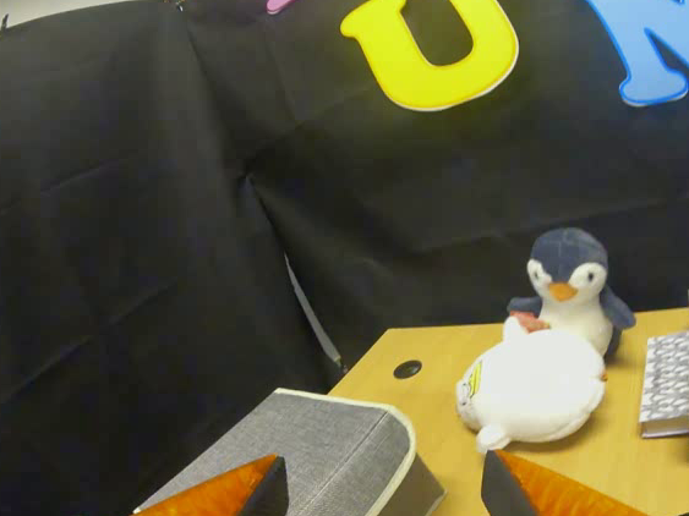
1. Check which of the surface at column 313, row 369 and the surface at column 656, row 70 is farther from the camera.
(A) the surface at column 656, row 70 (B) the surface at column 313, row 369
(B)
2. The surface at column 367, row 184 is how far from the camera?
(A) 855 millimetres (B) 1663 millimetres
(A)
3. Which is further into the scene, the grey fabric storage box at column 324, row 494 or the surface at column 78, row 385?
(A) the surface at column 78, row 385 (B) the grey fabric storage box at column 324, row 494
(A)
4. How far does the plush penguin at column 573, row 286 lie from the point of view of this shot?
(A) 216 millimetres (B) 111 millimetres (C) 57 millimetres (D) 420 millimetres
(D)
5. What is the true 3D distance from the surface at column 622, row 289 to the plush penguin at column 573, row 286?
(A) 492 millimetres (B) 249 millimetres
(B)
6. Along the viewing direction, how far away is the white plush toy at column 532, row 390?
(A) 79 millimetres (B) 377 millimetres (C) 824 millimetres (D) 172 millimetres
(B)
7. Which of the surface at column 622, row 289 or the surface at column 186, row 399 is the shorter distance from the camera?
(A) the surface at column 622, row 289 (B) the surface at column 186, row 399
(A)
